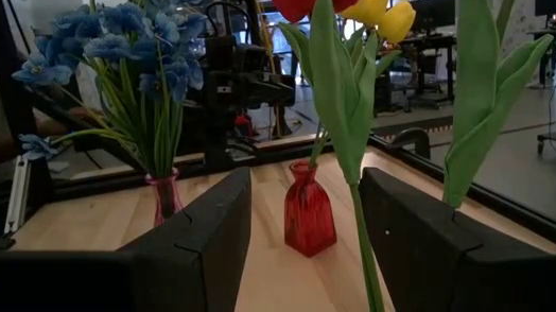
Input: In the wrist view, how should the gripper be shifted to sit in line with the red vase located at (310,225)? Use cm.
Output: right 2.9 centimetres and down 20.6 centimetres
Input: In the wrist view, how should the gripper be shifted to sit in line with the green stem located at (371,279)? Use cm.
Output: right 3.7 centimetres and down 7.7 centimetres
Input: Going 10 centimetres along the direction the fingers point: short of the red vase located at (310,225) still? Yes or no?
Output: yes
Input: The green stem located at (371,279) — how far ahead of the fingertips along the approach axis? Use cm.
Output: 3.6 centimetres
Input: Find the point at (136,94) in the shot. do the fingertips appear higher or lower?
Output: lower
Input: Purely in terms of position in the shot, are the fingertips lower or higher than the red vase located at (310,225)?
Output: higher
